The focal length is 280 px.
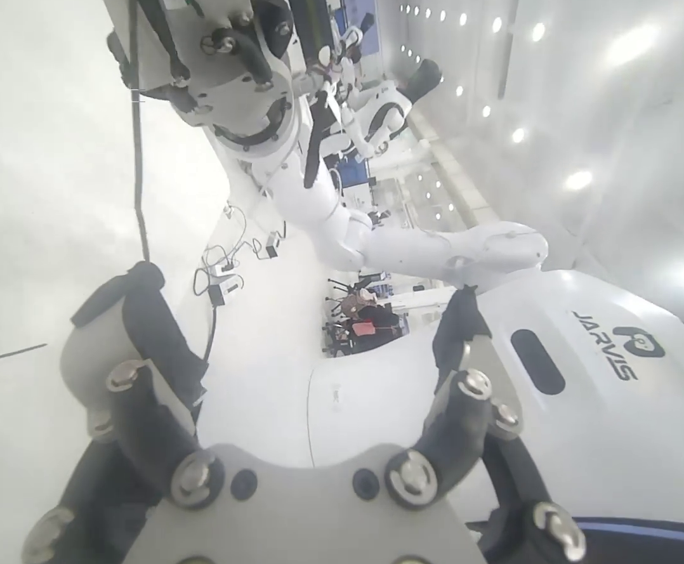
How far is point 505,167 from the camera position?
5668 mm

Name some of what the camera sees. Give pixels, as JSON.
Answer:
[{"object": "zip tie", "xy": [138, 191]}]

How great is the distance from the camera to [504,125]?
17.784 ft

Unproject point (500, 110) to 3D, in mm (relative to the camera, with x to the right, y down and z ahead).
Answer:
(2767, -3075, 5407)

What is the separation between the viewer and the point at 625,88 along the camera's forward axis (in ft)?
11.016

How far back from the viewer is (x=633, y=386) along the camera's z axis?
0.261 meters

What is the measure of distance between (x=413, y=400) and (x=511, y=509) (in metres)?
0.275

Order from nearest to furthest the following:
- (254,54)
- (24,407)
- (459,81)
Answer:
(254,54)
(24,407)
(459,81)

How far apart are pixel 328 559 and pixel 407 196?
22.881ft

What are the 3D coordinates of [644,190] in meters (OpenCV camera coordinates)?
(3.344, -1.025, 3.567)

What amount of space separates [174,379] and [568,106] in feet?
18.214

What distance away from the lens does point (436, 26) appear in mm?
5857

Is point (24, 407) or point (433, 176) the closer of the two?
point (24, 407)

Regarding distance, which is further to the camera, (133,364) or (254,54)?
(254,54)

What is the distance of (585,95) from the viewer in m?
3.821

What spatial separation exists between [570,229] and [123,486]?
5878mm

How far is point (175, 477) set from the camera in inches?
2.30

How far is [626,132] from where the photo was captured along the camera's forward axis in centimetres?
347.3
